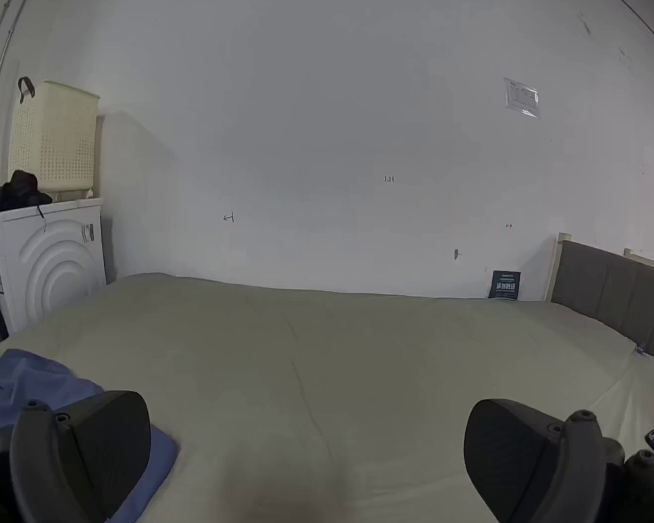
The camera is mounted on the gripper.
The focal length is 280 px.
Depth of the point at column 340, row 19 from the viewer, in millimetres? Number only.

930

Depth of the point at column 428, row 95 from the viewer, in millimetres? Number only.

1019

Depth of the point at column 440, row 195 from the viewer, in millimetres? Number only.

1112

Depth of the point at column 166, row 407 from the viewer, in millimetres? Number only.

395

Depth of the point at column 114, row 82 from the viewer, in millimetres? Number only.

938

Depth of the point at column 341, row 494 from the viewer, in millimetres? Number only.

287

